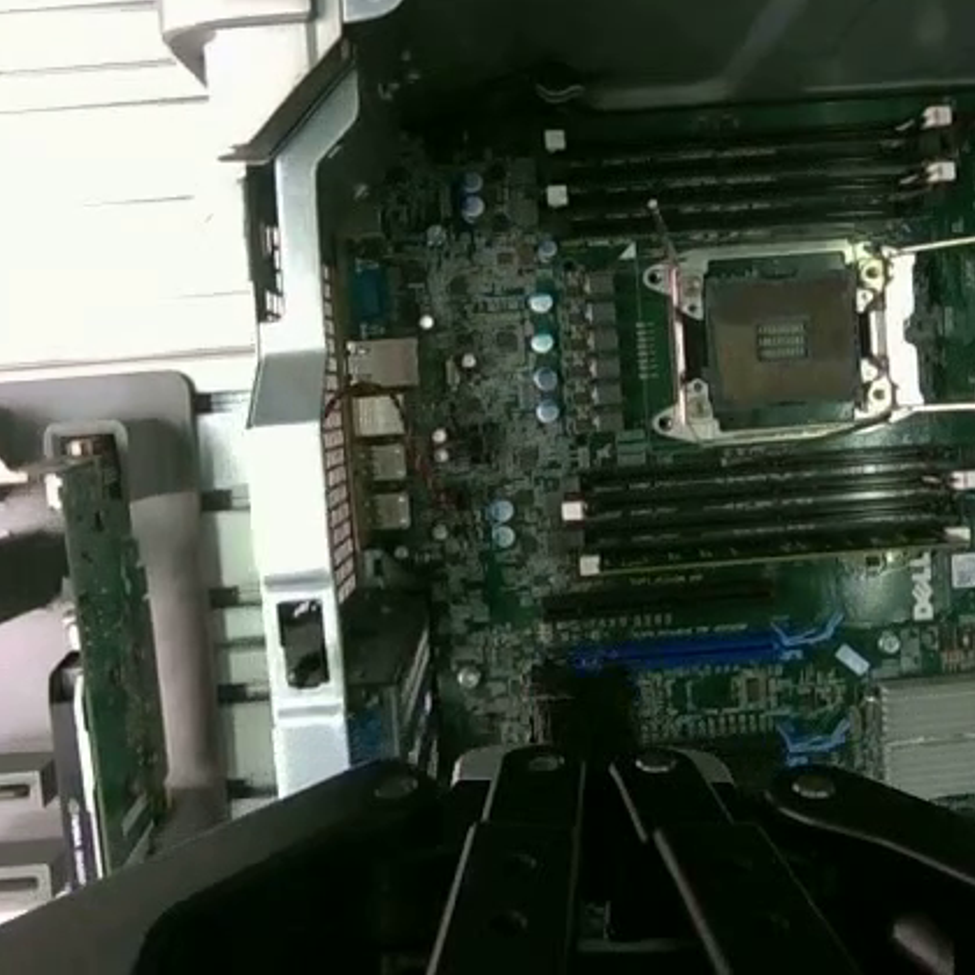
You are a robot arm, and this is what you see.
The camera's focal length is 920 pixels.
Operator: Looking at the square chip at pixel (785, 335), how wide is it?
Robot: In reality, the square chip at pixel (785, 335) is 5.8 cm wide.
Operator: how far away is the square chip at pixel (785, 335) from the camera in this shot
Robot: Along the camera's viewing axis, the square chip at pixel (785, 335) is 35.1 cm out.
